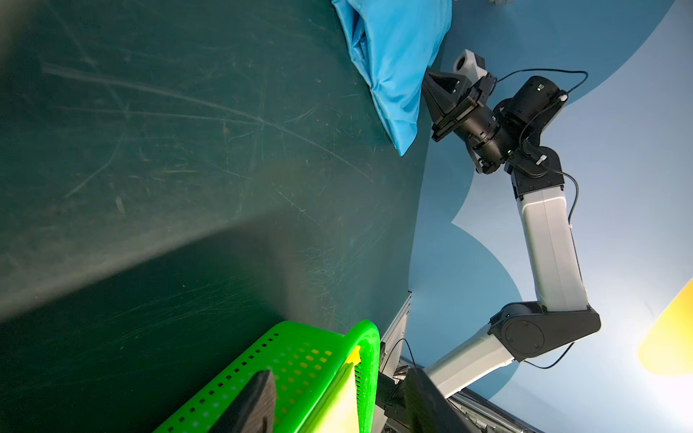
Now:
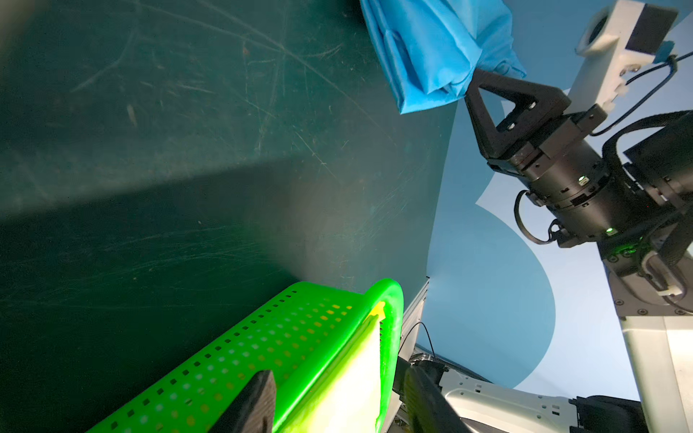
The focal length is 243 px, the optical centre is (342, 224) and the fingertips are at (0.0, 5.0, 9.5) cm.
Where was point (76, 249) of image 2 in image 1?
[66, 331]
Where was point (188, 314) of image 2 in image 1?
[173, 370]
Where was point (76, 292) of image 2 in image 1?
[65, 371]
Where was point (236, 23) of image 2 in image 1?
[216, 109]
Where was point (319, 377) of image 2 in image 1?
[299, 431]
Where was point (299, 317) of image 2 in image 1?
[280, 365]
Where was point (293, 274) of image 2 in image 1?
[276, 314]
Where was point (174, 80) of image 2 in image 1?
[160, 168]
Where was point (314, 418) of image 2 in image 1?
out of view
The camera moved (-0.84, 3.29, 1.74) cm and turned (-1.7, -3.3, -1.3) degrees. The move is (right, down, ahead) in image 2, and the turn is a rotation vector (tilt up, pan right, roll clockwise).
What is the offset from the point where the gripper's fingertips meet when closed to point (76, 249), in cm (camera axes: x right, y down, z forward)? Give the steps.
Match in image 1: (66, 331)
Lens distortion: small
With the camera's turn undone = (66, 331) rotated by (1.7, 3.3, 1.3) degrees = (97, 311)
Shift in y = 311 - 249 = 62 px
Pixels from centre = 311 - 224 = 87 px
Depth = (focal length * move down - pixels from centre * move ahead) / shift = (243 * 3.29 - 87 * 1.74) / 62 = (799.47 - 151.38) / 62 = 648.09 / 62 = 10.5 cm
Right of the camera = (x - centre x) * depth / focal length = (76 - 342) * 10.5 / 243 = -11.5 cm
Down from the camera = (y - centre y) * depth / focal length = (249 - 224) * 10.5 / 243 = 1.1 cm
From the fingertips = (right, down, depth) - fingertips = (-11.5, 1.1, 10.5) - (0.0, 5.0, 9.5) = (-11.5, -3.9, 1.0) cm
Between the fingers? no
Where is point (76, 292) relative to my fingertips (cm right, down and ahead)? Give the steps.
Match in image 1: (65, 371)
Lens distortion: small, but non-square pixels can throw off triangulation
Estimated depth ≈ 11.6 cm
Right of the camera ≈ -12.8 cm
Down from the camera ≈ 3.1 cm
From the fingertips = (right, down, depth) - fingertips = (-12.8, 3.1, 11.6) - (0.0, 5.0, 9.5) = (-12.8, -1.9, 2.1) cm
Between the fingers? no
